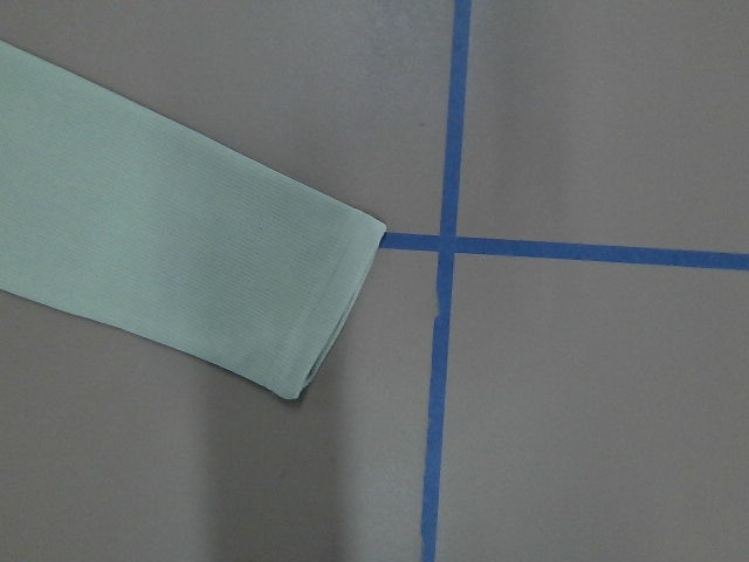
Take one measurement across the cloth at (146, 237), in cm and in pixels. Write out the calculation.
Real span ~ 13.3 cm
Opposite edges: (107, 323), (195, 133)
Apparent span = sqrt((195 - 107)**2 + (323 - 133)**2) = 209 px
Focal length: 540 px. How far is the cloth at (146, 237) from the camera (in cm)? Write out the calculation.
Distance from the camera = focal length * real span / apparent span = 540 * 13.3 / 209 = 34.4 cm
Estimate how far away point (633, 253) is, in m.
0.330
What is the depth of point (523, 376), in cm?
33.6
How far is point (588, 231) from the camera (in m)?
0.332
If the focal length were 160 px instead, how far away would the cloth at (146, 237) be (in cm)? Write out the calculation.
Distance from the camera = focal length * real span / apparent span = 160 * 13.3 / 209 = 10.2 cm
